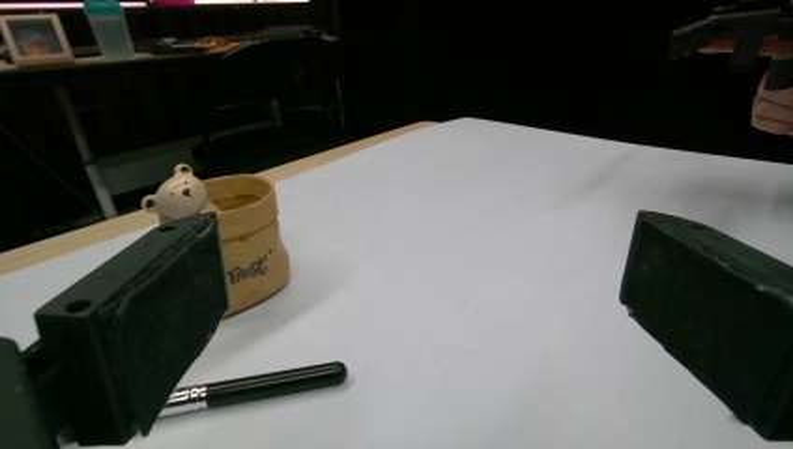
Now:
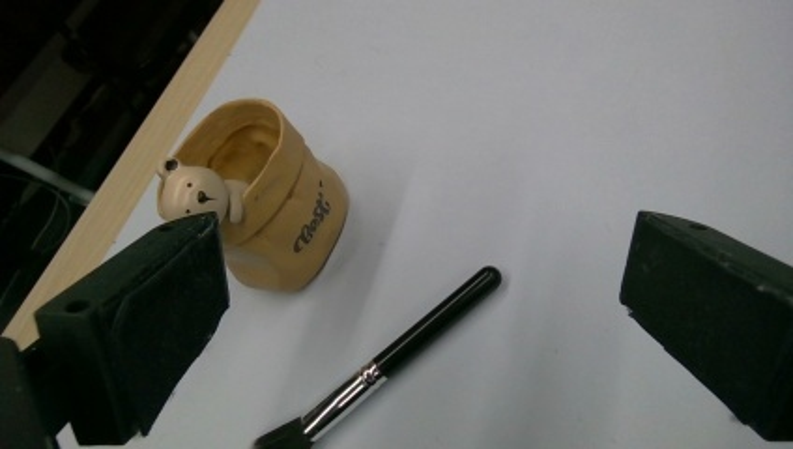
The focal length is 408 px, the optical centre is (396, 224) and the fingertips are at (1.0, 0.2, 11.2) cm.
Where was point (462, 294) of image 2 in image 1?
[309, 370]
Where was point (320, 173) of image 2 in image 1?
[275, 244]
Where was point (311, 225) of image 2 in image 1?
[243, 271]
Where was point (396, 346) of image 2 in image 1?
[233, 382]
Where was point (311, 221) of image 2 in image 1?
[245, 269]
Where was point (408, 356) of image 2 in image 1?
[236, 397]
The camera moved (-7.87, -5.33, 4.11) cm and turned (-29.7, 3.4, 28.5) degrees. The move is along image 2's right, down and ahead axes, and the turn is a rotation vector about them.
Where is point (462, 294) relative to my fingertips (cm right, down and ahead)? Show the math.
Same point in image 1: (309, 370)
Lens distortion: small
Without the rotation = (309, 370) rotated by (29.7, -3.4, -28.5) degrees = (316, 189)
Parallax in x = 316 - 462 = -146 px
Pixels from centre = 316 - 396 = -80 px
Depth = (focal length × move right - pixels from centre × move ahead) / parallax = (408 × (-7.87) - (-80) × 4.11) / (-146) = (-3210.96 - (-328.8)) / (-146) = -2882.16 / (-146) = 19.7 cm
Right of the camera = (x - centre x) × depth / focal length = (462 - 396) × 19.7 / 408 = 3.2 cm
Down from the camera = (y - centre y) × depth / focal length = (294 - 224) × 19.7 / 408 = 3.4 cm
Offset = (right, down, depth) - fingertips = (3.2, 3.4, 19.7) - (1.0, 0.2, 11.2) = (2.2, 3.2, 8.5) cm
Between the fingers? no
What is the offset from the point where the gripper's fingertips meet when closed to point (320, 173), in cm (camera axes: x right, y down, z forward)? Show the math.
Same point in image 1: (275, 244)
Lens distortion: small
Without the rotation = (275, 244) rotated by (29.7, -3.4, -28.5) degrees = (210, 97)
Parallax in x = 210 - 320 = -110 px
Pixels from centre = 210 - 396 = -186 px
Depth = (focal length × move right - pixels from centre × move ahead) / parallax = (408 × (-7.87) - (-186) × 4.11) / (-110) = (-3210.96 - (-764.46)) / (-110) = -2446.5 / (-110) = 22.2 cm
Right of the camera = (x - centre x) × depth / focal length = (320 - 396) × 22.2 / 408 = -4.1 cm
Down from the camera = (y - centre y) × depth / focal length = (173 - 224) × 22.2 / 408 = -2.8 cm
Offset = (right, down, depth) - fingertips = (-4.1, -2.8, 22.2) - (1.0, 0.2, 11.2) = (-5.1, -3.0, 11.0) cm
Between the fingers? no
